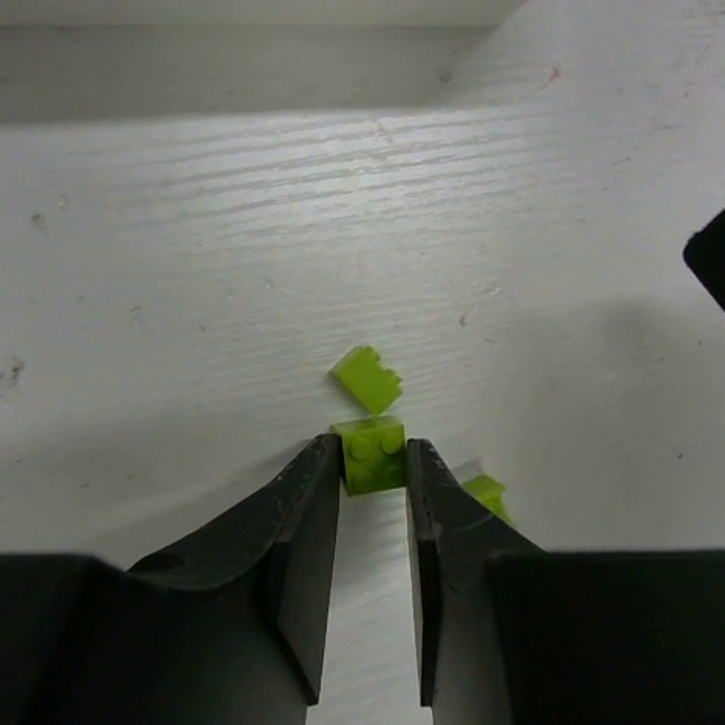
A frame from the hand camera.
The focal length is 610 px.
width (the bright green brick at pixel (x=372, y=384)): 1.0 centimeters.
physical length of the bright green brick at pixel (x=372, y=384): 1.6 centimeters.
